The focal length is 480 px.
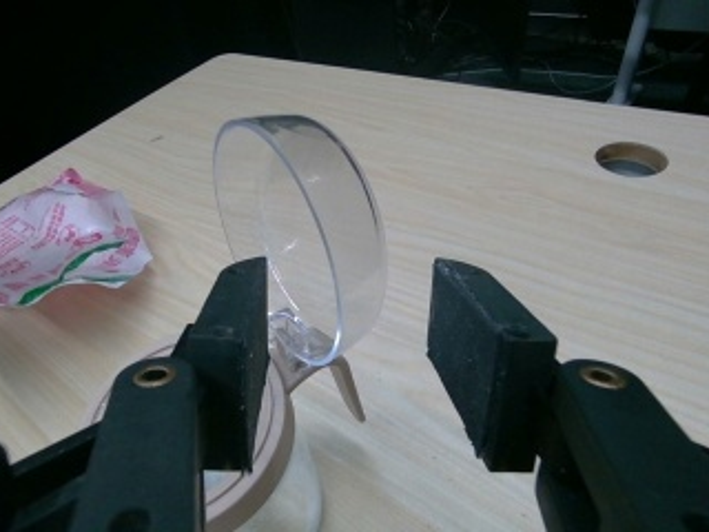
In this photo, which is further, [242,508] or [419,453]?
[419,453]

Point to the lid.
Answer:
(302, 222)

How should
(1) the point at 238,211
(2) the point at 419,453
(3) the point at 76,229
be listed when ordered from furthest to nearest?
(3) the point at 76,229, (2) the point at 419,453, (1) the point at 238,211

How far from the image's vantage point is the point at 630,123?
1.439 ft

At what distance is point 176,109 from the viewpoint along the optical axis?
569 millimetres

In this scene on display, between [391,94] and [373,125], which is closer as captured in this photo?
[373,125]

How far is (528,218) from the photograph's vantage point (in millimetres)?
364

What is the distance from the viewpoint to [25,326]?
13.23 inches

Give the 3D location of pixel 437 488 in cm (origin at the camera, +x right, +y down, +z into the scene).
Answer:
(3.9, 10.6, 23.4)

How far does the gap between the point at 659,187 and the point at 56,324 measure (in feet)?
1.489

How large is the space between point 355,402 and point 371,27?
1.596 meters

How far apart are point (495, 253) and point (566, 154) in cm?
13.7

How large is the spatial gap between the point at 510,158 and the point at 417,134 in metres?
0.092

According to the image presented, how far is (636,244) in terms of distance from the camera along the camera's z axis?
334 mm

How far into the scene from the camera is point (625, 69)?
1.491 meters

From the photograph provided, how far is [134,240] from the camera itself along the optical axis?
34.6 centimetres

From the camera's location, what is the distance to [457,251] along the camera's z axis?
347 millimetres

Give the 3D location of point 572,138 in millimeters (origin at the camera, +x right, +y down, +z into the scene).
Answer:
(185, -109, 430)
